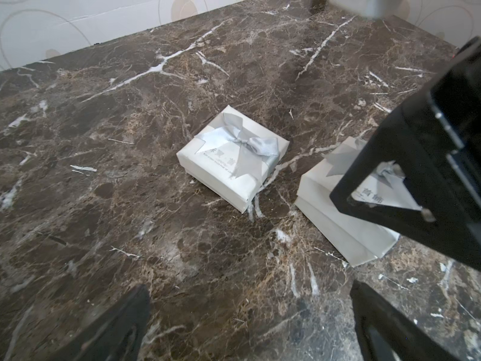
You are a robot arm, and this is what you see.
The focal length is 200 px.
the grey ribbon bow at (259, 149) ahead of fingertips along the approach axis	10.7cm
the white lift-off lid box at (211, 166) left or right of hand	left
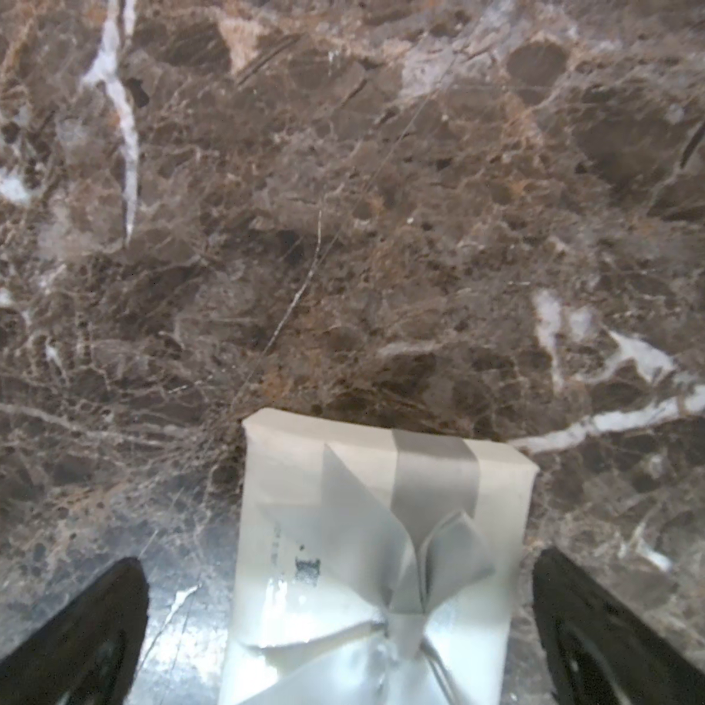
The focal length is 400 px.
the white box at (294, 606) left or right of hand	left
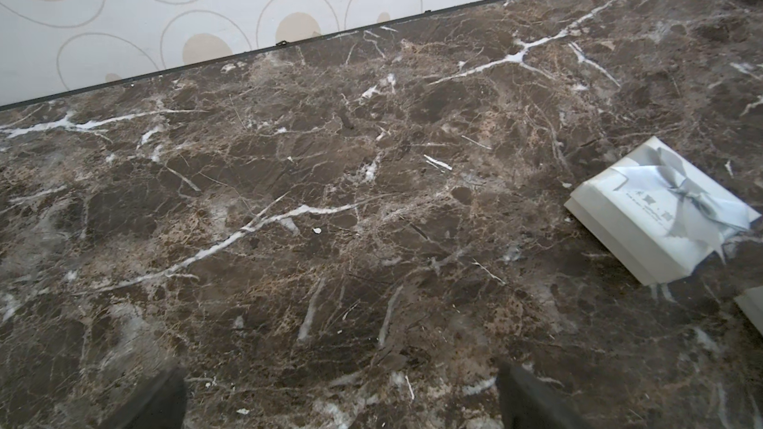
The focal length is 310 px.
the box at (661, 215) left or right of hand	right
